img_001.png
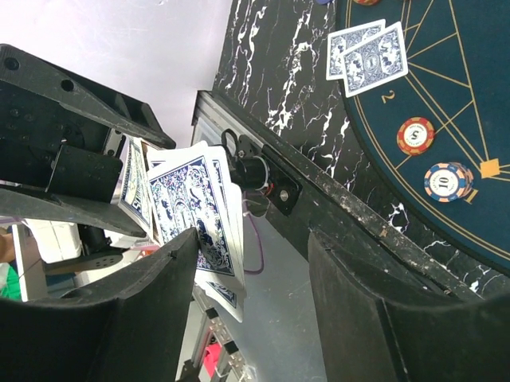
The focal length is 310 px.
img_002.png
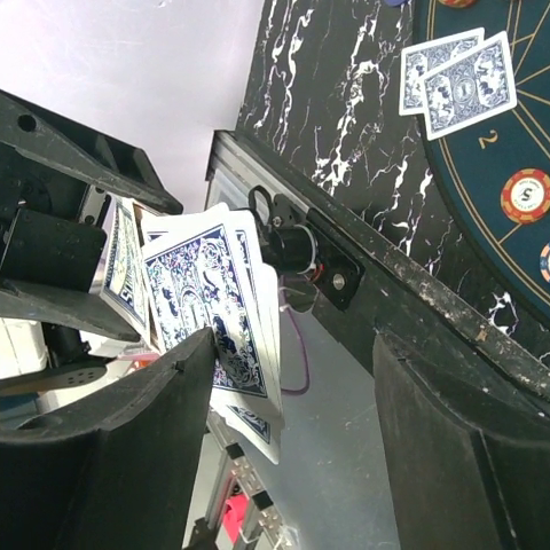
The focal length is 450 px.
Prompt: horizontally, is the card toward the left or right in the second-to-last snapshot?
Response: right

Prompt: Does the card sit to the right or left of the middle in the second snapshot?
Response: right

